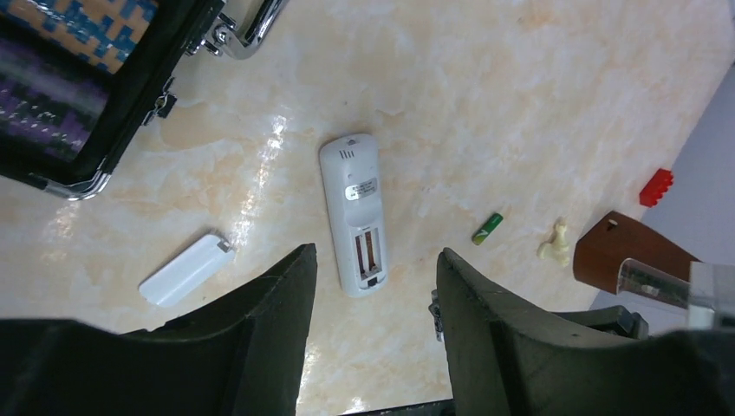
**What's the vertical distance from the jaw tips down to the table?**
0.136 m

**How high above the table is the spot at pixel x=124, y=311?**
0.000 m

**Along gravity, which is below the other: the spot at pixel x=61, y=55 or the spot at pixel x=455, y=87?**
The spot at pixel x=455, y=87

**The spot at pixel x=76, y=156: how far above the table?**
0.042 m

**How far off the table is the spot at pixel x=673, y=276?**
0.122 m

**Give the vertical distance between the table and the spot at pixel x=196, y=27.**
0.040 m

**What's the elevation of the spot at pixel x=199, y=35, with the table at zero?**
0.038 m

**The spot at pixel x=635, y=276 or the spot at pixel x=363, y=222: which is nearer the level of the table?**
The spot at pixel x=363, y=222

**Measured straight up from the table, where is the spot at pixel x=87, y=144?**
0.041 m

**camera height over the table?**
0.240 m

